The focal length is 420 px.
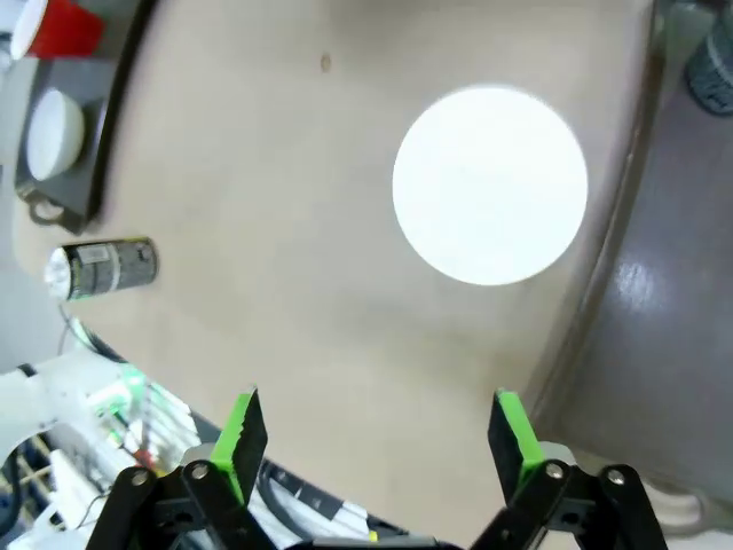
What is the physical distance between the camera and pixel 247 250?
348 millimetres

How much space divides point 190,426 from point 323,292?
17.64 inches

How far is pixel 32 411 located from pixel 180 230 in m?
0.448

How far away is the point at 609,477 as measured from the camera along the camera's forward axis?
0.268 ft

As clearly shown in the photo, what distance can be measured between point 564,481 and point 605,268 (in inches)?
7.94

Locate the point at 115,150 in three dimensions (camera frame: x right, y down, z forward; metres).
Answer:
(-0.300, -0.156, 0.404)

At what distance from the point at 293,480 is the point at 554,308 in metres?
0.442

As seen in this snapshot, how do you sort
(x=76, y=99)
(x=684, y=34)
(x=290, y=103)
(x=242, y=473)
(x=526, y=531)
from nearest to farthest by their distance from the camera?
(x=526, y=531), (x=242, y=473), (x=684, y=34), (x=290, y=103), (x=76, y=99)

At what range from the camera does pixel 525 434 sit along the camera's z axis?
0.103 m

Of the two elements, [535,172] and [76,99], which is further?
[76,99]

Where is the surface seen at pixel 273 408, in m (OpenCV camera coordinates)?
(-0.090, 0.113, 0.361)

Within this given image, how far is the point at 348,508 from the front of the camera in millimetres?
525

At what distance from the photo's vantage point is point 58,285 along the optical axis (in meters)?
0.298

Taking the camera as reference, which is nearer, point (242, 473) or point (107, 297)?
point (242, 473)

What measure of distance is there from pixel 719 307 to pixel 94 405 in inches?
32.80

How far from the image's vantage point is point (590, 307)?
249 mm

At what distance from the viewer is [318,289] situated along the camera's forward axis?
0.327 m

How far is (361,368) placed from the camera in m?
0.323

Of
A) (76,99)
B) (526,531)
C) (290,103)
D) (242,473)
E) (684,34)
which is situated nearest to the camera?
(526,531)

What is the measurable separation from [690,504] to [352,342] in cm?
31.6

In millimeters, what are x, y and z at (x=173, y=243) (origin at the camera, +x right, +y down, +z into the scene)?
(-197, -40, 381)

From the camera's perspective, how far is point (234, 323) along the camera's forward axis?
14.35 inches

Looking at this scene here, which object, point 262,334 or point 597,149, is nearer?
point 597,149
